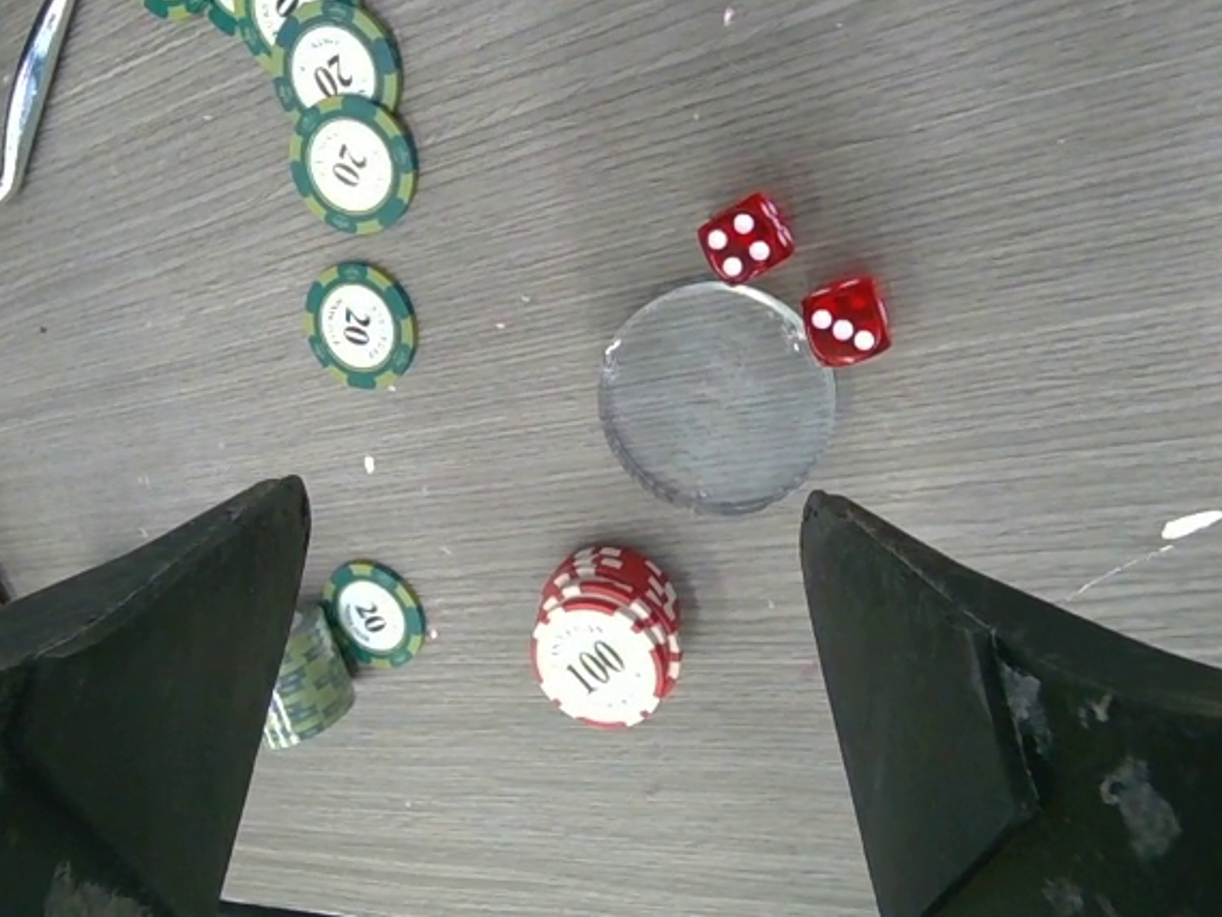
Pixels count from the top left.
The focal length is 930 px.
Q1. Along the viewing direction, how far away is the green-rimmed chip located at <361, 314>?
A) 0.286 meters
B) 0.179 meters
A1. A

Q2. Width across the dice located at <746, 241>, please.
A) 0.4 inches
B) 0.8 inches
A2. B

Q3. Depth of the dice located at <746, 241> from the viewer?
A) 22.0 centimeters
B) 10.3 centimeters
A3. A

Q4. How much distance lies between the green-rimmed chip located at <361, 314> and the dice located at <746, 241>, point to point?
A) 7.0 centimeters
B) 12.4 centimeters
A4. B

